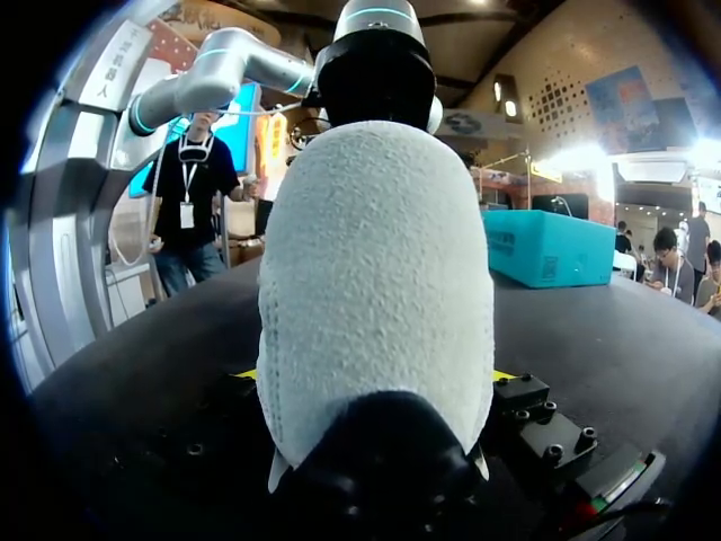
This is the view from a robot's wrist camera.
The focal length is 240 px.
Of the surface at (528, 400) and the surface at (456, 457), the one nearer the lens is the surface at (456, 457).
From the surface at (310, 156) to the surface at (338, 370) it is 5.8 cm.
The distance from the surface at (456, 457) to the surface at (530, 177) is 639.1 cm.
From the lens, the surface at (310, 156) is about 6.0 cm away.
